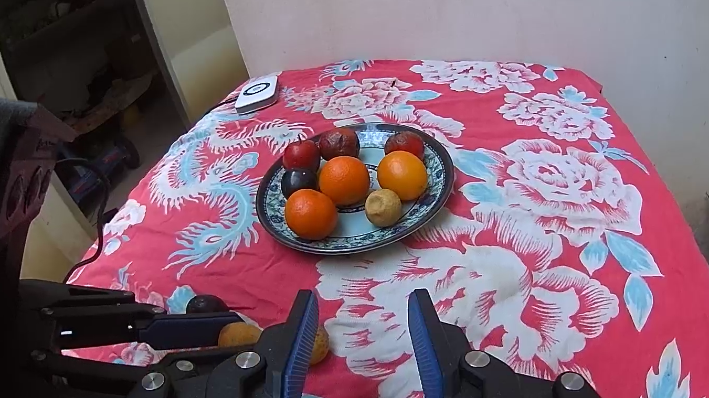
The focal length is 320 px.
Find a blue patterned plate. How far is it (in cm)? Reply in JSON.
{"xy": [353, 235], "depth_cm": 20.8}
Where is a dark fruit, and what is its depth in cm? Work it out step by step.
Location: (339, 141)
Edge pixels: (319, 146), (359, 141)
Size in pixels = sqrt((359 - 319)^2 + (146 - 141)^2) = 40 px
True size ≈ 3.2 cm
Distance = focal length * true size / size in pixels = 320 * 3.2 / 40 = 25.6 cm
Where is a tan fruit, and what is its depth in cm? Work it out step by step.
Location: (383, 207)
Edge pixels: (382, 188), (384, 226)
Size in pixels = sqrt((384 - 382)^2 + (226 - 188)^2) = 38 px
True size ≈ 2.3 cm
Distance = focal length * true size / size in pixels = 320 * 2.3 / 38 = 19.4 cm
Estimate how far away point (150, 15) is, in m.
1.000
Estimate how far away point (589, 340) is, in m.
0.130
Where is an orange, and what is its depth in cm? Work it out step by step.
Location: (400, 172)
Edge pixels: (381, 160), (425, 188)
Size in pixels = sqrt((425 - 381)^2 + (188 - 160)^2) = 52 px
True size ≈ 3.5 cm
Distance = focal length * true size / size in pixels = 320 * 3.5 / 52 = 21.5 cm
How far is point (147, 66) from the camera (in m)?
2.266
